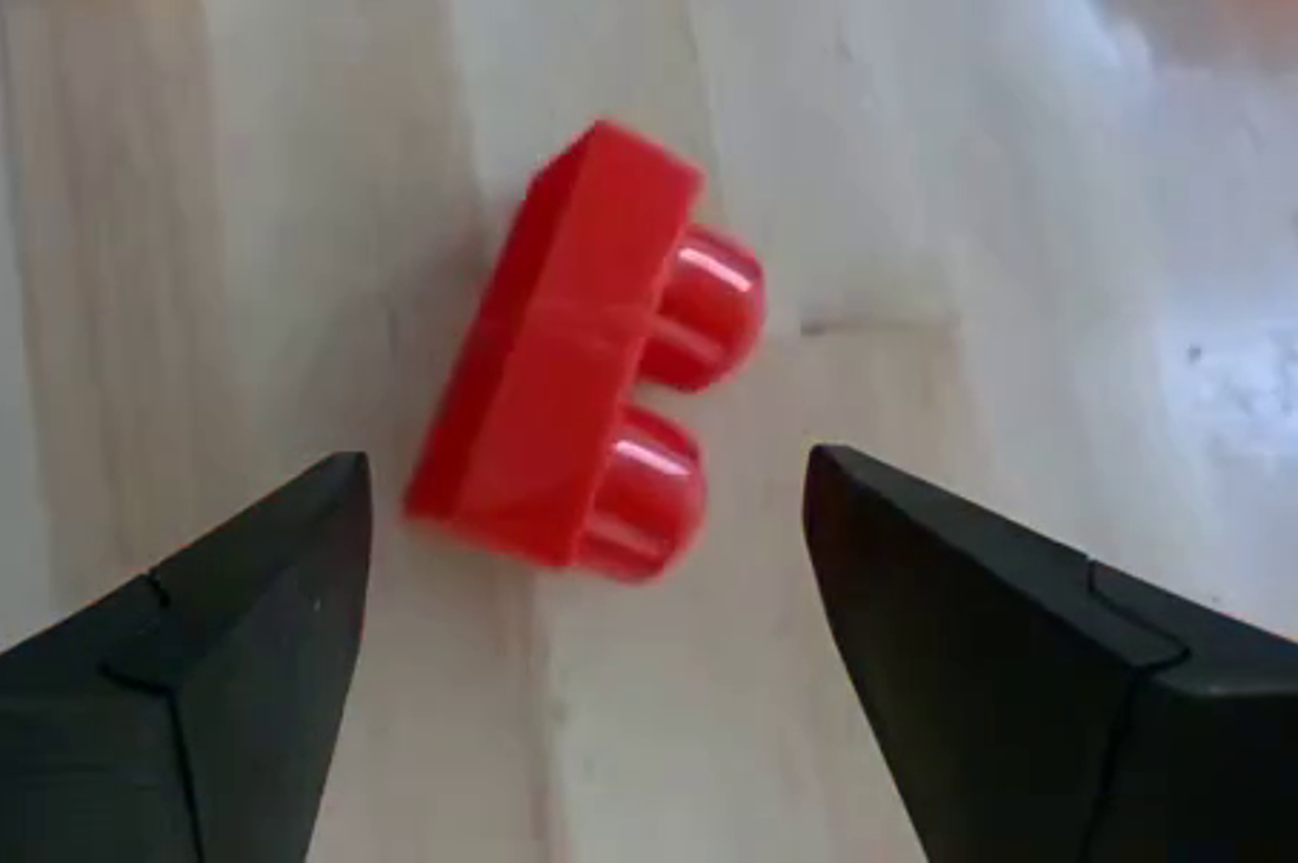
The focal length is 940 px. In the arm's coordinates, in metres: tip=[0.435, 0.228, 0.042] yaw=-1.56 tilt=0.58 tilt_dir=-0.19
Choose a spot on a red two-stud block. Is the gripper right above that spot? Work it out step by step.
Red two-stud block: at (584, 364)
Spot straight below the gripper: (583, 508)
Gap right in the image ~ 0.000 m
Gap up in the image ~ 0.020 m
Image right, in the arm's axes = (cos(yaw), sin(yaw)) = (cos(-1.56), sin(-1.56)) = (0.011, -1.000)
Image up, in the arm's axes = (-sin(yaw), cos(yaw)) = (1.000, 0.011)
Move = gap right * image right + gap up * image up = 0.000 * (0.011, -1.000) + 0.020 * (1.000, 0.011) = (0.020, 0.000) m
Target = tip + move = (0.435, 0.228) + (0.020, 0.000) = (0.455, 0.228) m
Length of the move = sqrt(0.020**2 + 0.000**2) = 0.02000 m
Lined up (within 0.02 m)? 0.02000 >= 0.02, so no
